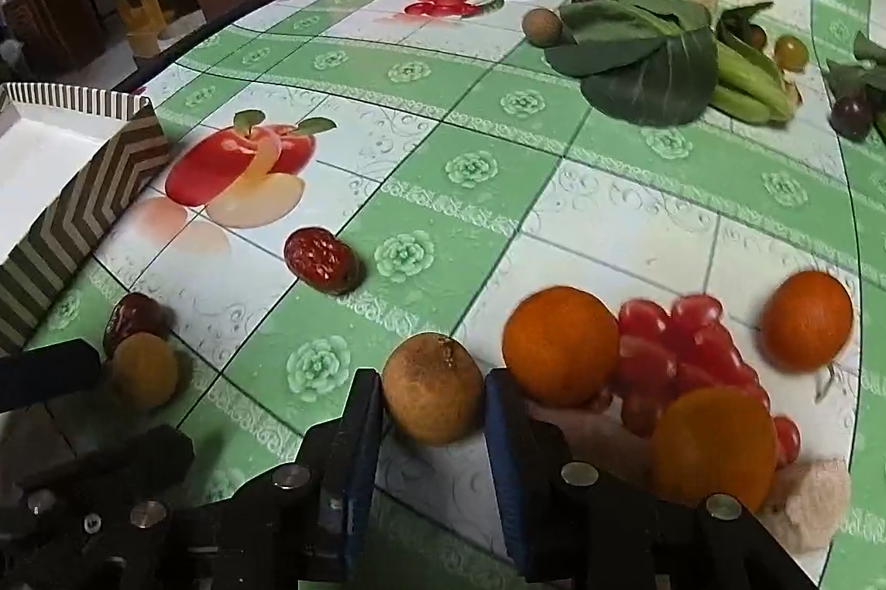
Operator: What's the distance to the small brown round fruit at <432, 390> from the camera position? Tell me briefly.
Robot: Around 4.2 inches.
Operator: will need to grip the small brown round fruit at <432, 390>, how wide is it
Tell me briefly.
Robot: About 1.0 inches.
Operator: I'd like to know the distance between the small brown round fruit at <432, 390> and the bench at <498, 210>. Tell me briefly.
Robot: Around 3.3 inches, point to point.
